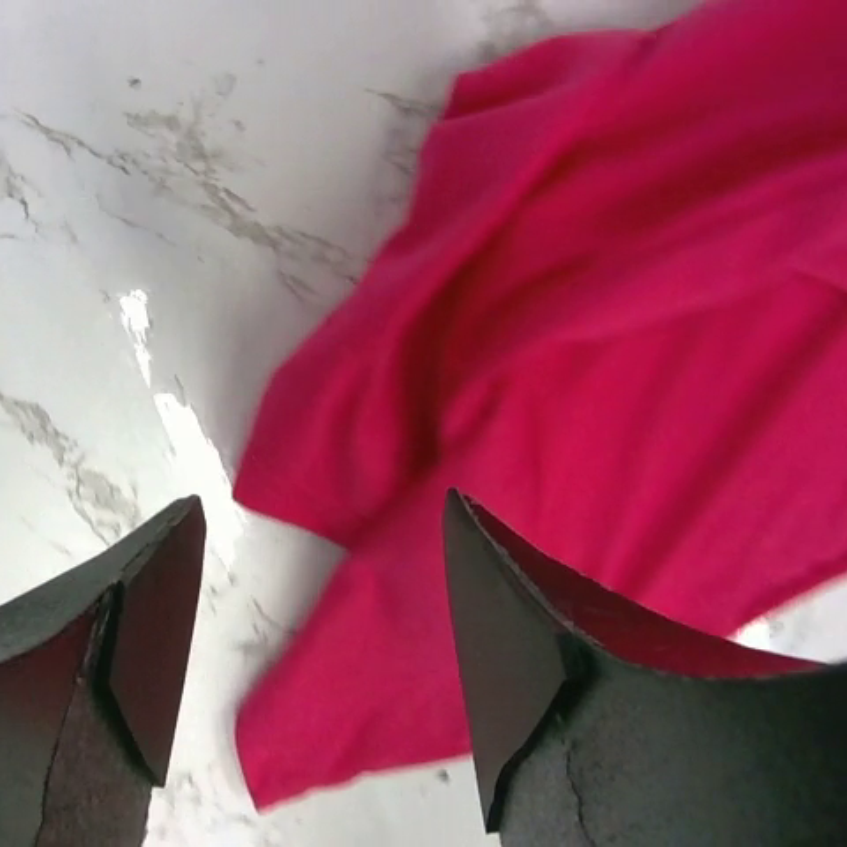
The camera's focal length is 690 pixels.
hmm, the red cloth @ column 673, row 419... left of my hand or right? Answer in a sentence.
Horizontally, the red cloth @ column 673, row 419 is offset from the gripper to the right.
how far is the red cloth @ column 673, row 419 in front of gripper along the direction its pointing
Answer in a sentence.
The remaining forward travel before the fingers are even with the red cloth @ column 673, row 419 is 0.083 meters.
